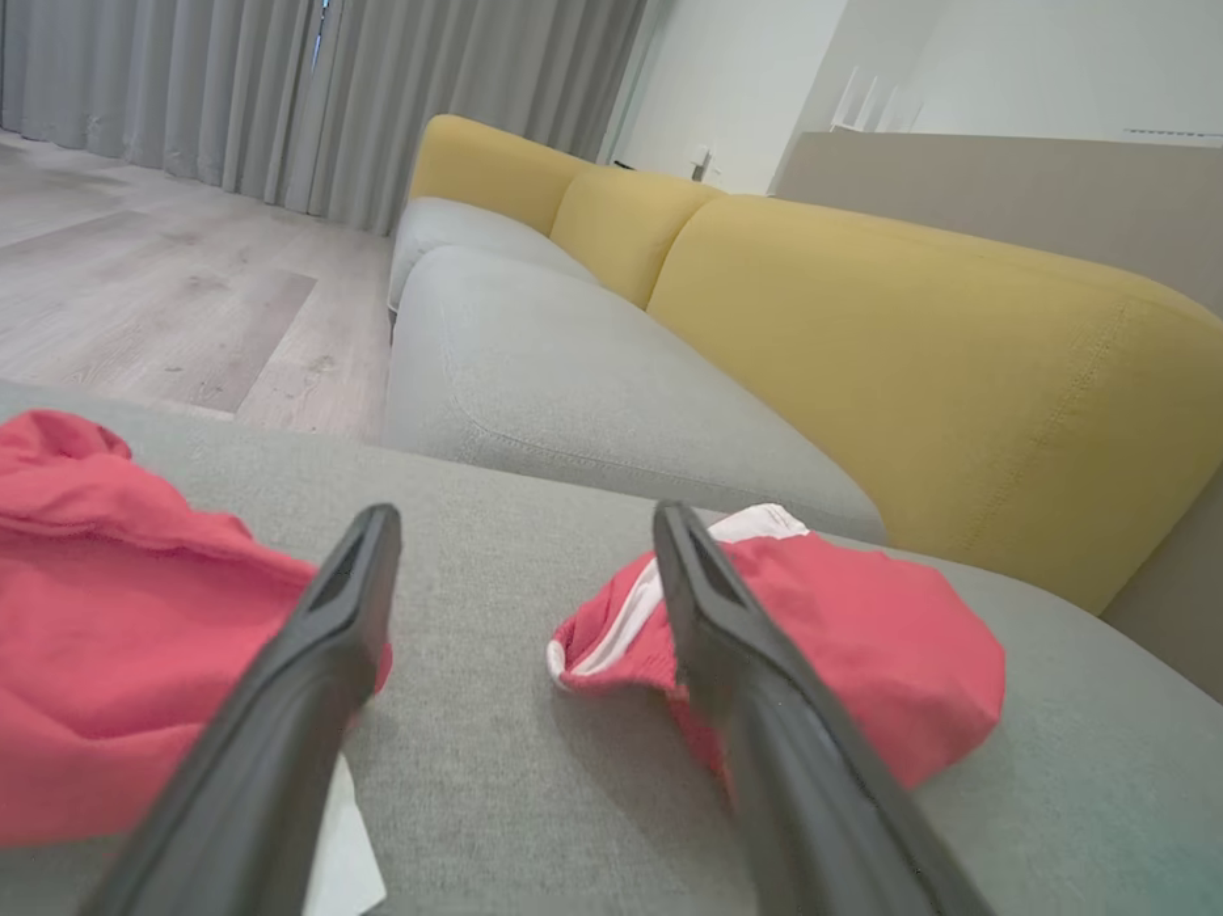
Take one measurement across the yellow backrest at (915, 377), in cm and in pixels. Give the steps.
True size ≈ 110.4 cm
Opposite edges: (655, 290), (1209, 475)
Size in pixels = √((1209 − 655)² + (475 − 290)²) = 584 px
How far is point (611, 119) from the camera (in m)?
3.288
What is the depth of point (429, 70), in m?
3.091
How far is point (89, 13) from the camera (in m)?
2.745
